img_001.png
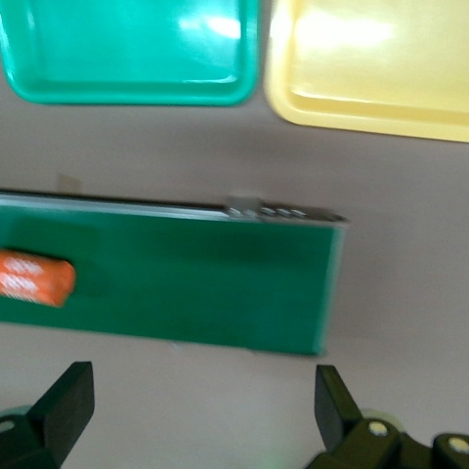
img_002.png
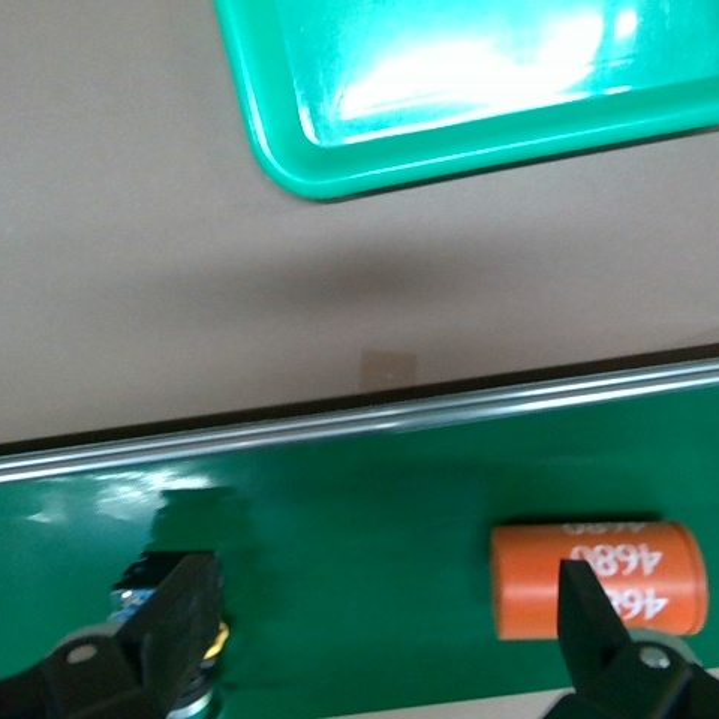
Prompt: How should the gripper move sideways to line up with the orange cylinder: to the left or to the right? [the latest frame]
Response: Right.

